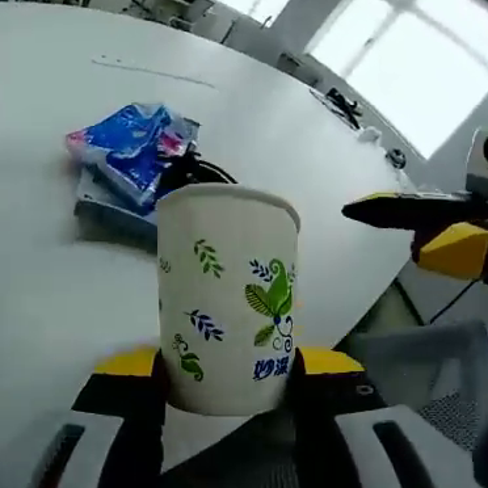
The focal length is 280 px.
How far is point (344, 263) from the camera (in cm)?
38.4
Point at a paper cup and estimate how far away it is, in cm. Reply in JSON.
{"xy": [227, 236], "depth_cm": 9.4}
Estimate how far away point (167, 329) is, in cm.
9.6
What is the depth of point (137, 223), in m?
0.213
